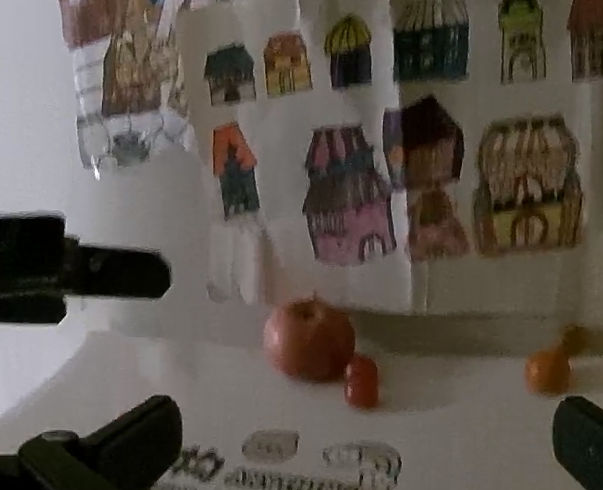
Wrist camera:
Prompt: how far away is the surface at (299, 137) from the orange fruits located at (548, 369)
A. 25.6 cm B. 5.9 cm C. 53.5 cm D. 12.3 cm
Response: A

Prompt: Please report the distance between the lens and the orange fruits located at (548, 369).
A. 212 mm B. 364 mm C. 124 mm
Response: B

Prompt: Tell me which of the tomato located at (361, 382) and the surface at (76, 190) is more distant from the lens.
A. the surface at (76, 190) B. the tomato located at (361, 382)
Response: A

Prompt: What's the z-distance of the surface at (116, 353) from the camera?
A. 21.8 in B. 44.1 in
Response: A

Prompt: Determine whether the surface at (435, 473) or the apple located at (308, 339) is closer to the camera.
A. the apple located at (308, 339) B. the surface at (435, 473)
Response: B

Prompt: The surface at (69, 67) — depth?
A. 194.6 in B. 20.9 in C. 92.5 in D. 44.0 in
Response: B

